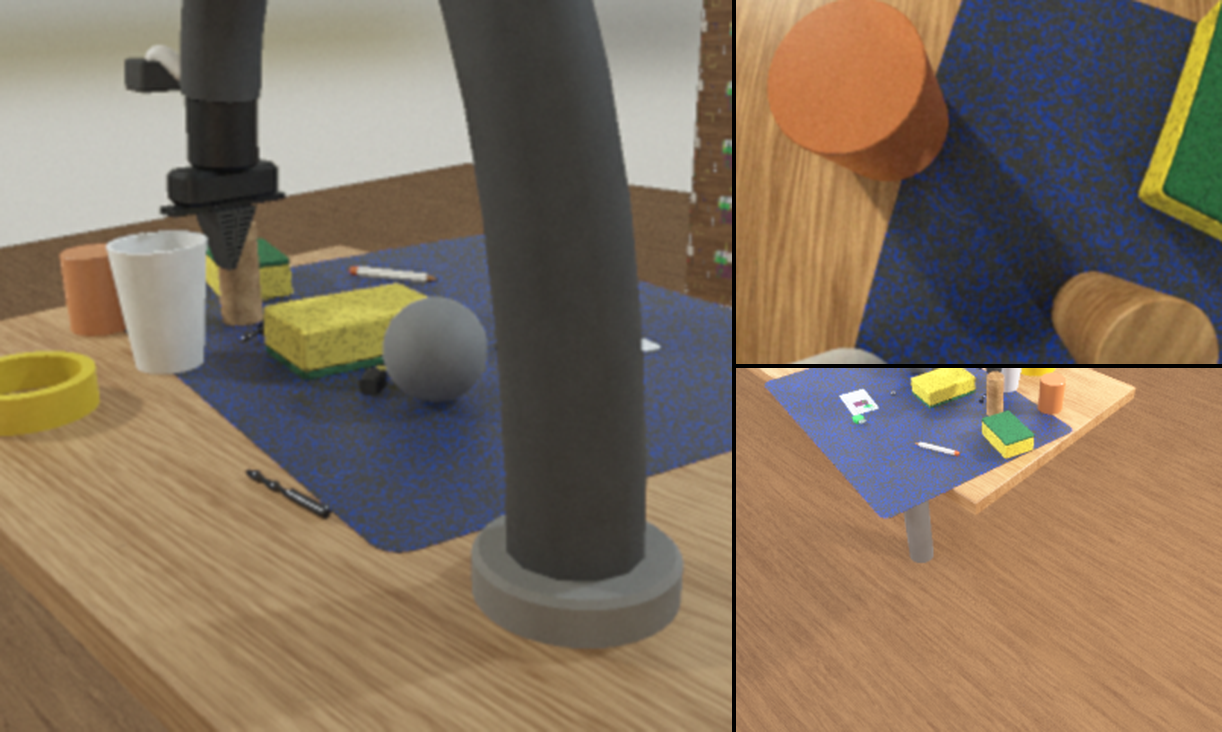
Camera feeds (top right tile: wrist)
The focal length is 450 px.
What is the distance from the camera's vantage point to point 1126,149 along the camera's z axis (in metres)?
0.184

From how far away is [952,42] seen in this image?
19.2 centimetres

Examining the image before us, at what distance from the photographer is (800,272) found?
0.183m

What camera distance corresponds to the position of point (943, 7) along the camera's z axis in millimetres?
195

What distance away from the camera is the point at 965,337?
17.7cm
